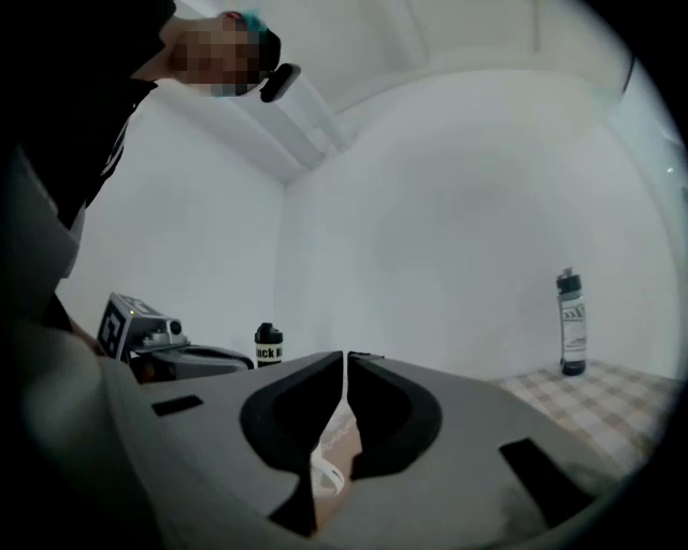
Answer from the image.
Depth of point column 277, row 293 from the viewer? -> about 80.9 centimeters
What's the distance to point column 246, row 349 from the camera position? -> about 63.9 centimeters
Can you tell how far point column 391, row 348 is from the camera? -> about 47.5 centimeters
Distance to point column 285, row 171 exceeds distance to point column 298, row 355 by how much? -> about 26.9 centimeters
